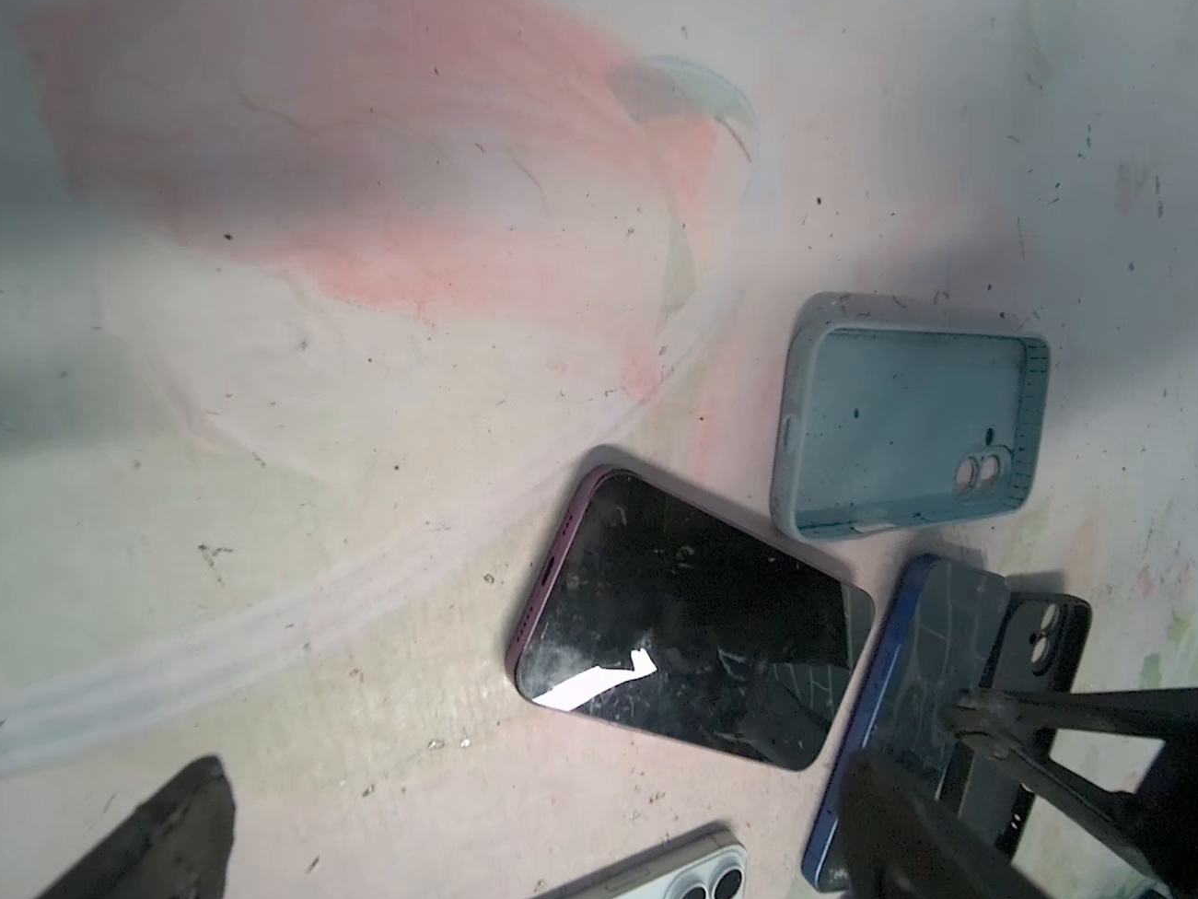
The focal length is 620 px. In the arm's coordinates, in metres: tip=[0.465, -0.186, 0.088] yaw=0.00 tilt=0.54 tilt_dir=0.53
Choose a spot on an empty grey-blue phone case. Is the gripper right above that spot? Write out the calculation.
Empty grey-blue phone case: at (902, 401)
Going straight down, the gripper lands at: (385, 572)
Offset right in the image ~ 0.204 m
Offset up in the image ~ 0.027 m
Image right, in the arm's axes = (cos(yaw), sin(yaw)) = (cos(0.00), sin(0.00)) = (1.000, 0.000)
Image up, in the arm's axes = (-sin(yaw), cos(yaw)) = (0.000, 1.000)
Move = offset right * image right + offset up * image up = 0.204 * (1.000, 0.000) + 0.027 * (0.000, 1.000) = (0.204, 0.027) m
Target = tip + move = (0.465, -0.186) + (0.204, 0.027) = (0.669, -0.159) m
Distance to move = sqrt(0.204**2 + 0.027**2) = 0.206 m
Lined up (within 0.02 m)? 0.206 >= 0.02, so no
